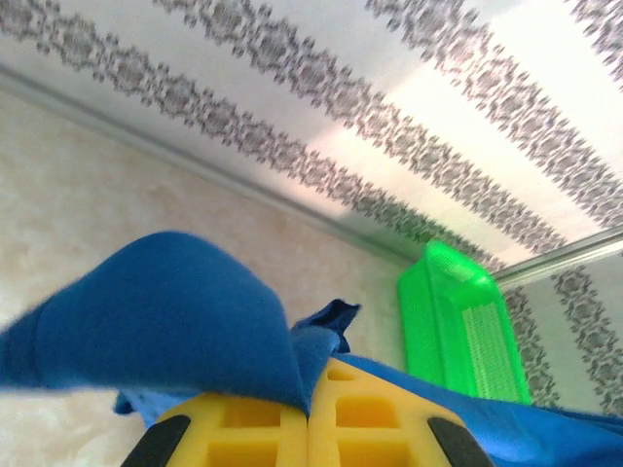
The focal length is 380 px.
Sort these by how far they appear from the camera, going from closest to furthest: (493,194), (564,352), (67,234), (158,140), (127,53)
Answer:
1. (67,234)
2. (127,53)
3. (158,140)
4. (493,194)
5. (564,352)

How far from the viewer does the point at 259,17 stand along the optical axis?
1.350ft

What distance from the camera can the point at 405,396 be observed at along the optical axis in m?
0.071

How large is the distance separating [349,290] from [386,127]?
0.275 m

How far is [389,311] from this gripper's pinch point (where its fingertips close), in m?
0.635

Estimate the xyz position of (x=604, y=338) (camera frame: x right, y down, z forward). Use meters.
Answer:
(0.580, 0.196, 0.732)

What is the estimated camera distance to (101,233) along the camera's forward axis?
1.414 feet

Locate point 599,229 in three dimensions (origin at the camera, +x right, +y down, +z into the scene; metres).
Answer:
(0.591, -0.015, 0.761)

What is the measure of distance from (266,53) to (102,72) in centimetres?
20.3

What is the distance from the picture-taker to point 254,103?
0.506 m

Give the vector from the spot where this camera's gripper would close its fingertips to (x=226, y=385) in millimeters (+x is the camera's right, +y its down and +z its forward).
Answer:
(-16, -6, -22)

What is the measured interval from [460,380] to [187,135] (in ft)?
2.188

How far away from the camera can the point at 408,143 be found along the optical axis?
57.1 centimetres

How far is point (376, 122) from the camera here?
53.5 centimetres

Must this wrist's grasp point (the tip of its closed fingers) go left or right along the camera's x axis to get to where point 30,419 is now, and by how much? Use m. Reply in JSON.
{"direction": "left", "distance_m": 0.237}

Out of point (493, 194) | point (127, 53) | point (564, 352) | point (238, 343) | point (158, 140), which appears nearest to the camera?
point (238, 343)

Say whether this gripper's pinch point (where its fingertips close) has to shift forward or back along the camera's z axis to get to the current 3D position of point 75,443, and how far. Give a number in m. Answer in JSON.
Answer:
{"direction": "forward", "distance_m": 0.244}

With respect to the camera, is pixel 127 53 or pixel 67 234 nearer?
pixel 67 234

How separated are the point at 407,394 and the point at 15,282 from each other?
0.413 meters

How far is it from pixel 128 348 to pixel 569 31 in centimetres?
54.8

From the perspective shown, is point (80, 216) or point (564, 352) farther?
point (564, 352)

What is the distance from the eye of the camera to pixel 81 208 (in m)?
0.429

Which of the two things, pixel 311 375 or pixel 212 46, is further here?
pixel 212 46

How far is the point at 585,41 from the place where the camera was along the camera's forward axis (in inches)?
17.24

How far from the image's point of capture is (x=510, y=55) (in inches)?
17.82

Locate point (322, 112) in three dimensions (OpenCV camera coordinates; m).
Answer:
(0.024, -0.169, 0.521)
